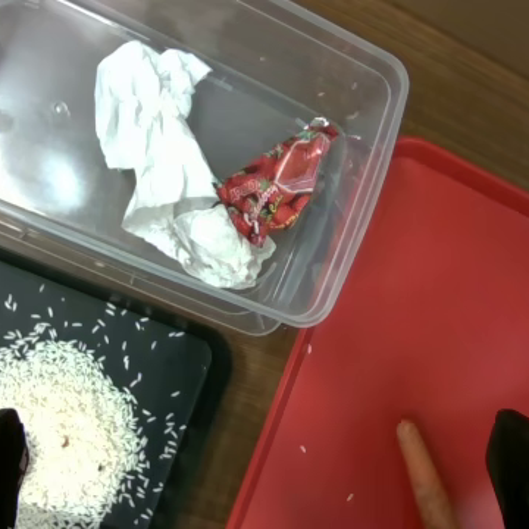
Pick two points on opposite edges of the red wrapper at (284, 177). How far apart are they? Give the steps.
Real span ≈ 5.1 cm
Edge pixels: (268, 152), (305, 207)
Span in the image = sqrt((305 - 268)^2 + (207 - 152)^2) = 66 px
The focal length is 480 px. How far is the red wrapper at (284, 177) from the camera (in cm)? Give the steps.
Distance from the camera = focal length * real span / span in the image = 480 * 5.1 / 66 = 37.1 cm
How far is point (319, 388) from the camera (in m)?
0.379
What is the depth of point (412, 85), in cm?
42.6
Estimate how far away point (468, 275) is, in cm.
41.6
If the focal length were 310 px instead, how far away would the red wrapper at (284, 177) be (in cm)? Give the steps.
Distance from the camera = focal length * real span / span in the image = 310 * 5.1 / 66 = 24.0 cm
